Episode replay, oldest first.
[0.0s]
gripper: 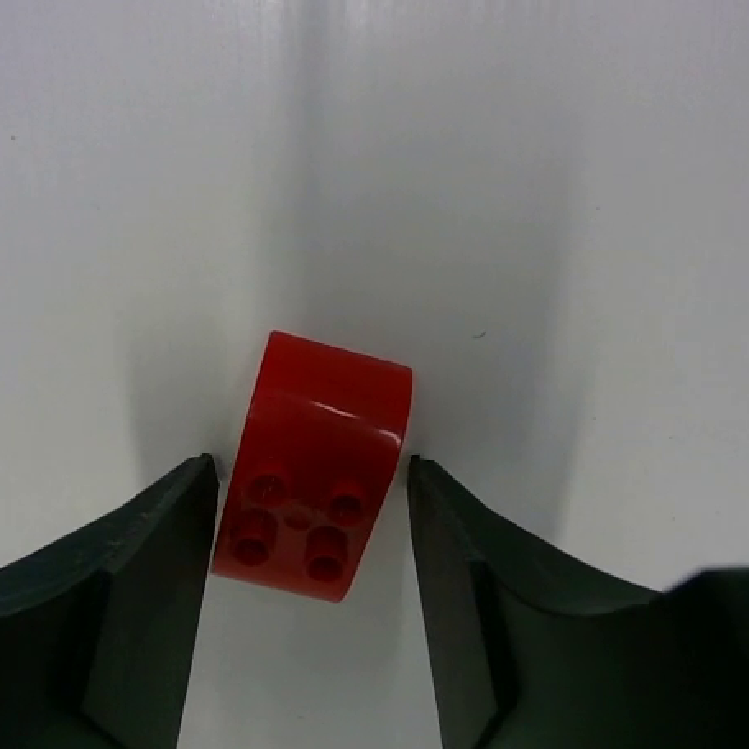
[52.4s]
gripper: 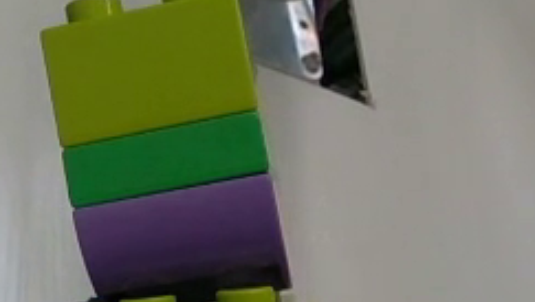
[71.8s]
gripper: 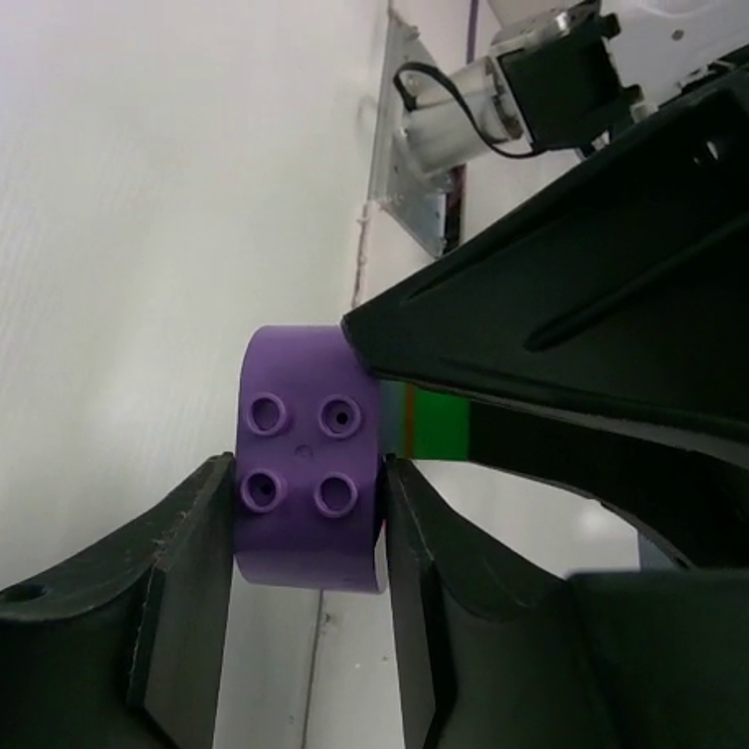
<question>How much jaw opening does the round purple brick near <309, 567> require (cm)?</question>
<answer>It's about 3.1 cm across.</answer>
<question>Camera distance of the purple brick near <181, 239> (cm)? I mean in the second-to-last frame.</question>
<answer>That's 13.6 cm.</answer>
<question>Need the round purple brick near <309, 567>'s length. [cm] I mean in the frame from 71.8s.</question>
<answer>It's about 5.9 cm long.</answer>
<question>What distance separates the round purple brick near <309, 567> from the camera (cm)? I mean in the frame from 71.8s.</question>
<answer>The camera is 14.1 cm from the round purple brick near <309, 567>.</answer>
